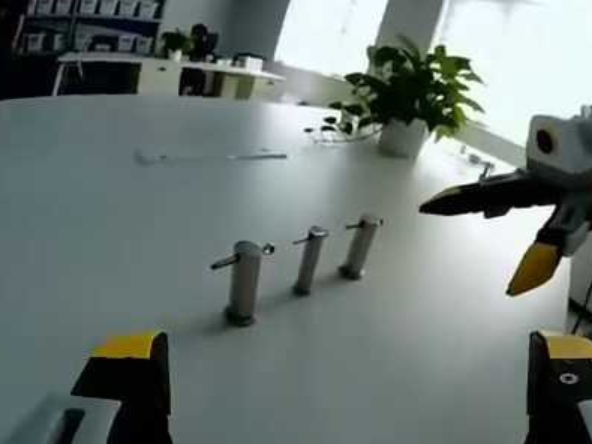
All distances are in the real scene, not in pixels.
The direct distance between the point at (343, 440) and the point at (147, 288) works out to 19 centimeters.
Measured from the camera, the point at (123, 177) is 39 centimeters away.
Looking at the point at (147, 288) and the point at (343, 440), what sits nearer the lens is the point at (343, 440).
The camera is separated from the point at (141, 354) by 9 centimeters.
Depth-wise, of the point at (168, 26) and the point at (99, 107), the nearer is the point at (99, 107).
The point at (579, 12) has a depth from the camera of 126 centimeters.
